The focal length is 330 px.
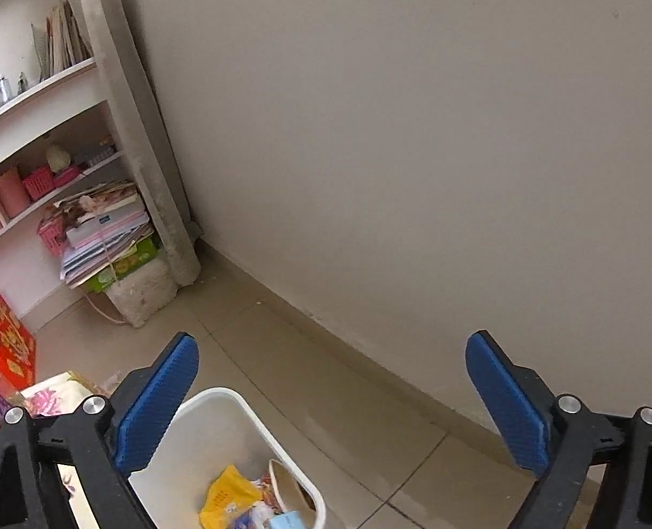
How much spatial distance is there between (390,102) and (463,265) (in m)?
0.172

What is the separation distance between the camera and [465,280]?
318 millimetres

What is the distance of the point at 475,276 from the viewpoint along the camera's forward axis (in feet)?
1.001

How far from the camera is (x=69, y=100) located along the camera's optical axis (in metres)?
0.554

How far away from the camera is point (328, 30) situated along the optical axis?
263 mm

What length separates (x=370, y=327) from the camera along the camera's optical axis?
0.515m

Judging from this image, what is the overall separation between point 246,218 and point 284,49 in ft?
1.303

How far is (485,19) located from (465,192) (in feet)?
0.486

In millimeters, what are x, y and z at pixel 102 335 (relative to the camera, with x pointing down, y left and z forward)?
(241, 721, 877)

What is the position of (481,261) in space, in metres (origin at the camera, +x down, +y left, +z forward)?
(-0.002, -0.147, 0.289)

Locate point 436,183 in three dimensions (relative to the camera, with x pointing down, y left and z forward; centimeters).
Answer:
(-7.2, -10.0, 28.2)

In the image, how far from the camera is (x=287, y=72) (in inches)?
13.37

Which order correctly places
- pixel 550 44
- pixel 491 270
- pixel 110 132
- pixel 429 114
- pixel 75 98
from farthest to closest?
pixel 110 132, pixel 75 98, pixel 491 270, pixel 429 114, pixel 550 44

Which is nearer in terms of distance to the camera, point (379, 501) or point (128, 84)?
point (379, 501)

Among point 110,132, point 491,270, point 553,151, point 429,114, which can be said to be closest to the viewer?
point 553,151

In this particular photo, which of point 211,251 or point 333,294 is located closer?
point 333,294

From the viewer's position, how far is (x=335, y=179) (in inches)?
15.26

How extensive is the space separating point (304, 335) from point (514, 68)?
2.212 feet

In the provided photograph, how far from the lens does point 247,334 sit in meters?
0.789

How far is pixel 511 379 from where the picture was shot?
7.7 centimetres

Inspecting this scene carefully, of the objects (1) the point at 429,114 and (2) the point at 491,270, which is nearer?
(1) the point at 429,114

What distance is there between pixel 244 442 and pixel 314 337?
0.322 meters

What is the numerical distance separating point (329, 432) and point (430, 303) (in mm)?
337
